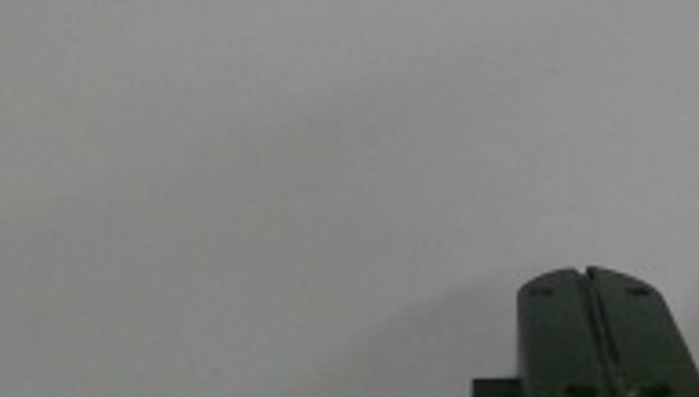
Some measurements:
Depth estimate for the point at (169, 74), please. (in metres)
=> 0.15 metres
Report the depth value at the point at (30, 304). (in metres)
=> 0.12 metres
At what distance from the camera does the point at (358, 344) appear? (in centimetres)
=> 11 centimetres
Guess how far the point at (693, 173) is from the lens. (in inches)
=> 5 inches
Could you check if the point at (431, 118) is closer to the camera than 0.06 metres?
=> no
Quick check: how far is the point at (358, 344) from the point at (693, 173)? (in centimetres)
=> 6 centimetres
